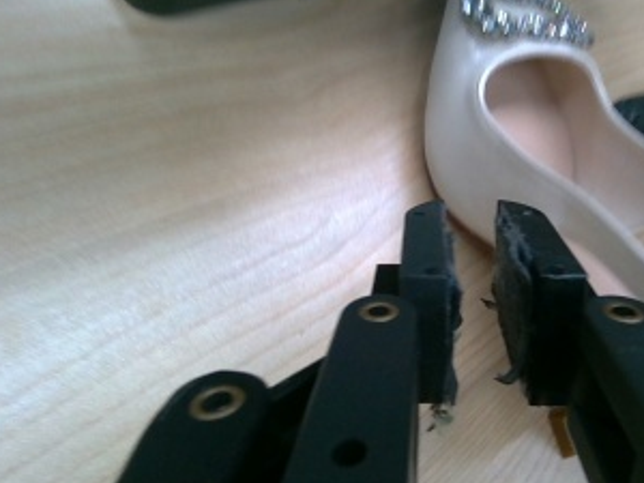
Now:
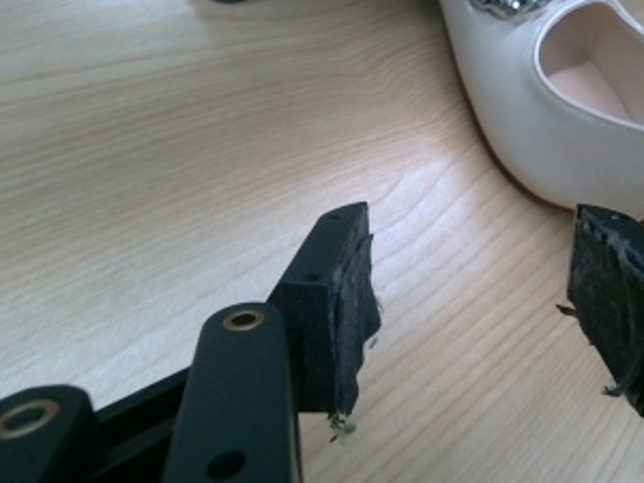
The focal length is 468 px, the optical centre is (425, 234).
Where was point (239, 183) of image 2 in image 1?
[157, 217]
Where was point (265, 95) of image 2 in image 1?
[193, 121]
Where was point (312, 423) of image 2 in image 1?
hidden
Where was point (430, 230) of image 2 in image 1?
[357, 271]
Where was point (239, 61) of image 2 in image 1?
[168, 82]
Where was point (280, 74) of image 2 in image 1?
[212, 98]
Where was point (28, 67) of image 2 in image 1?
out of view
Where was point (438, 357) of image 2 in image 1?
hidden
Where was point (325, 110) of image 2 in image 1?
[257, 140]
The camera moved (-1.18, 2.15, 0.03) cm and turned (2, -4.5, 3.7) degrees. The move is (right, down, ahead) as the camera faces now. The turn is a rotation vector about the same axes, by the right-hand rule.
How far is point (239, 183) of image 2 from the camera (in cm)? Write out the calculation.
Same point in image 1: (157, 217)
Lens distortion: small
Without the rotation = (157, 217) rotated by (-2, 4.5, -3.7) degrees = (204, 249)
Parallax in y = 249 − 183 = 66 px
Pixels from centre = 249 − 234 = 15 px
Depth = (focal length × move down − pixels from centre × move ahead) ÷ parallax = (468 × 2.15 − 15 × 0.03) ÷ 66 = (1006.2 − 0.45) ÷ 66 = 1005.75 ÷ 66 = 15.2 cm
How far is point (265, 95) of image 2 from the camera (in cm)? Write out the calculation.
Same point in image 1: (193, 121)
Lens distortion: small
Without the rotation = (193, 121) rotated by (-2, 4.5, -3.7) degrees = (233, 155)
Parallax in y = 155 − 95 = 60 px
Pixels from centre = 155 − 234 = -79 px
Depth = (focal length × move down − pixels from centre × move ahead) ÷ parallax = (468 × 2.15 − (-79) × 0.03) ÷ 60 = (1006.2 − (-2.37)) ÷ 60 = 1008.57 ÷ 60 = 16.8 cm
